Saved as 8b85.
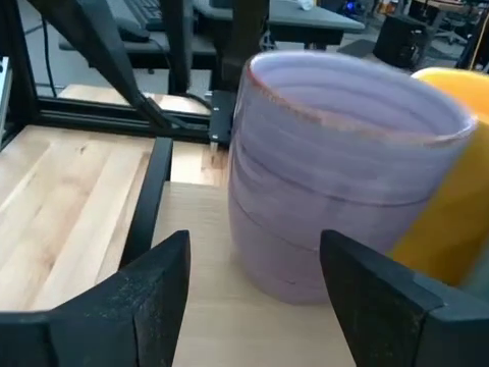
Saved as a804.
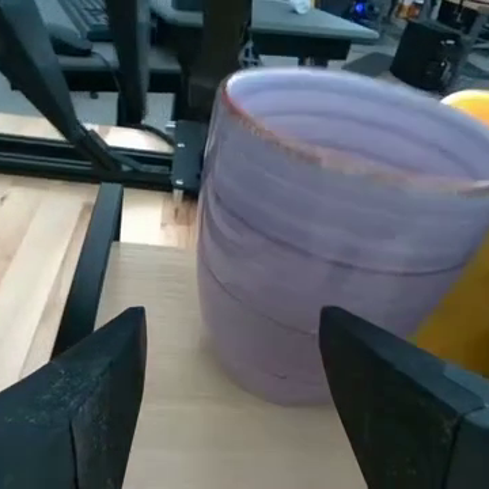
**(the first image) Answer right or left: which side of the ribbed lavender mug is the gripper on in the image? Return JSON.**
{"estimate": "left"}

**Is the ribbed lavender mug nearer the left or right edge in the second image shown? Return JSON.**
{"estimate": "right"}

